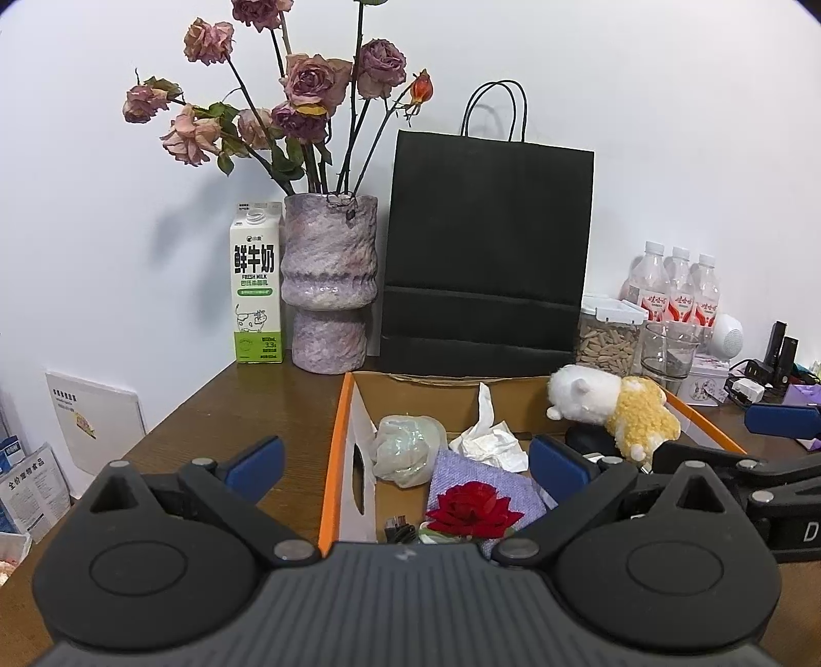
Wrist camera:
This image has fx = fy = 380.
Sorting the vase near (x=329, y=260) and the tissue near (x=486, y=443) by pixel row counted from the top, smallest first, which ends up first in the list: the tissue or the vase?
[1] the tissue
[2] the vase
2
Scrolling through this picture from its lower end, which of the tissue or the vase do you come across first?
[1] the tissue
[2] the vase
1
Counting pixel columns from the left edge, does the tissue sit in a lower-numbered column than the vase?
[1] yes
[2] no
2
If a robot that mixes up left and right were told to grab the one on the right in this view, which of the vase or the tissue would it grab?
[1] the tissue
[2] the vase
2
